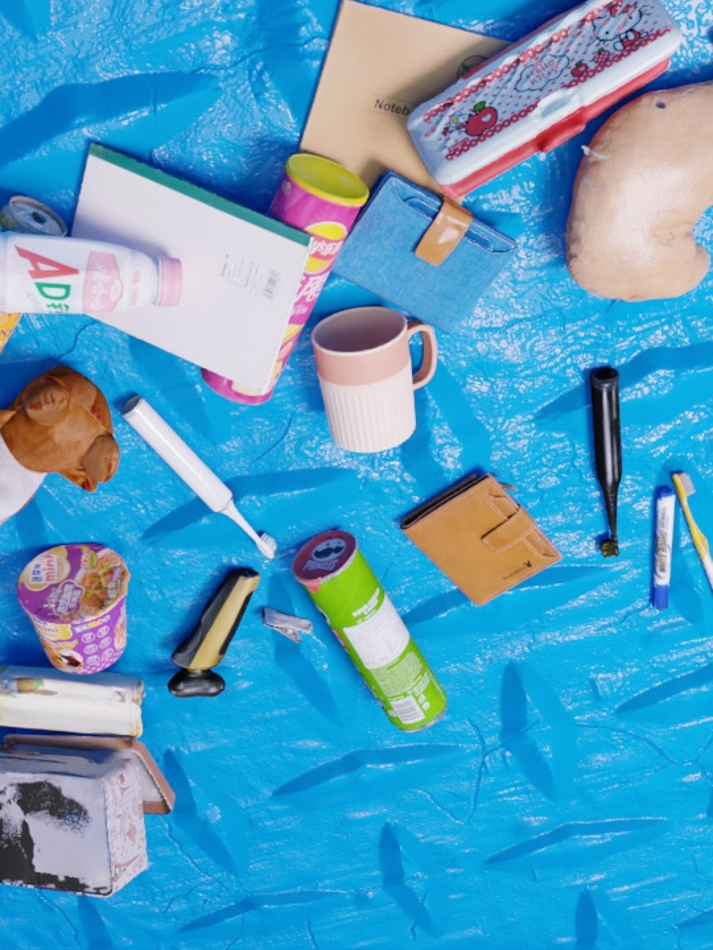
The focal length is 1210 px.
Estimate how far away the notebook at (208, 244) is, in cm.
101.7
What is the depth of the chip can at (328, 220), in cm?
102.8
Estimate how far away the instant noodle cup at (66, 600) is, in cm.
122.5
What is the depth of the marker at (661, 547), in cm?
121.1
